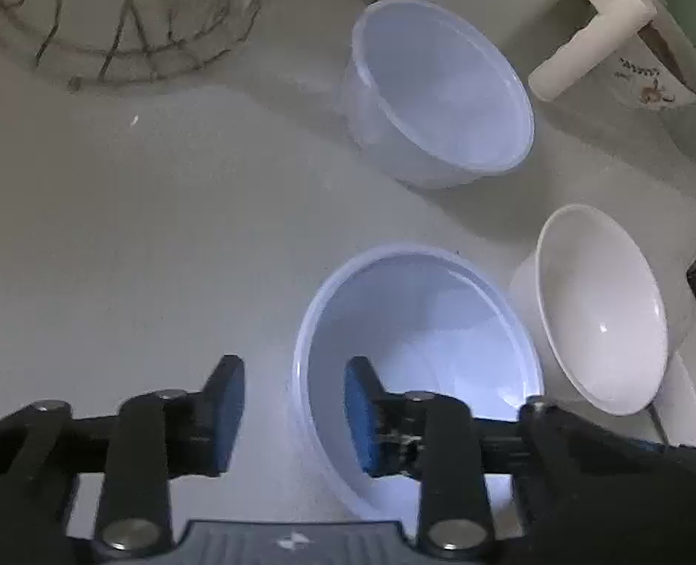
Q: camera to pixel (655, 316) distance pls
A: Approx. 30 centimeters
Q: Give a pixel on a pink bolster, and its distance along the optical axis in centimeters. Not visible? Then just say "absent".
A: absent
